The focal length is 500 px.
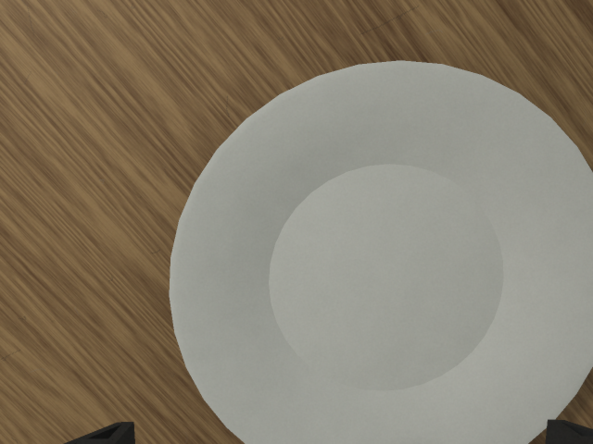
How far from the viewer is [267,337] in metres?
0.21

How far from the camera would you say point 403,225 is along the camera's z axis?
205 millimetres

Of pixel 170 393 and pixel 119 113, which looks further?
pixel 170 393

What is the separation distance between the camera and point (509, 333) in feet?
0.69

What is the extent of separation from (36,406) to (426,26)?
0.23 m

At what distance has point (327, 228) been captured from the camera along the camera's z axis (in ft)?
0.67

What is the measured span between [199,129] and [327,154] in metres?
0.05

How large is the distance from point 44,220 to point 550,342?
0.703ft

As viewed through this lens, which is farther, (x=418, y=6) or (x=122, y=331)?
(x=122, y=331)

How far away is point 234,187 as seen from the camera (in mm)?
190

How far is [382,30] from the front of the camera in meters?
0.20

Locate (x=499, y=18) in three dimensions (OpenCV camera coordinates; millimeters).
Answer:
(80, -80, 195)

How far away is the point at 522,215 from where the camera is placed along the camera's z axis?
0.655 ft

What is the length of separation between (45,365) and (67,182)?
8.1 centimetres

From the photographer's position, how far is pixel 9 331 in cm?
21.4

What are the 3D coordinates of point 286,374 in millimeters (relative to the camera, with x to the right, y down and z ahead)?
(-4, 64, 211)

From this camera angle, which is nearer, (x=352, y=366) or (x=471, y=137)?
(x=471, y=137)
